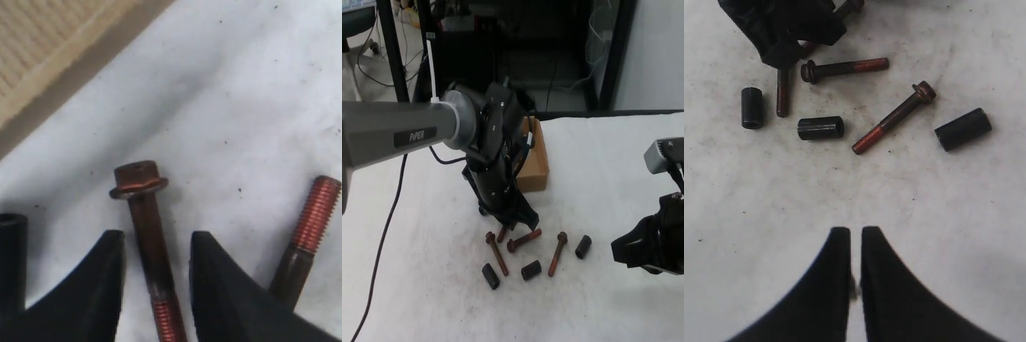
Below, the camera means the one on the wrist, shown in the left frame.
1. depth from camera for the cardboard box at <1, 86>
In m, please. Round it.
Roughly 0.12 m from the viewpoint.
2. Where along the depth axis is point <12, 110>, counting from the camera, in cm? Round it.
I'd say 8 cm.
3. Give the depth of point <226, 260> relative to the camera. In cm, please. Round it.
Maybe 10 cm.
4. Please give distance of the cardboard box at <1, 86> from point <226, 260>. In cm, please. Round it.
9 cm or so.
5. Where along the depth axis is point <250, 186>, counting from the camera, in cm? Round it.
Approximately 13 cm.
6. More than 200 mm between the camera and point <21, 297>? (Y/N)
N.
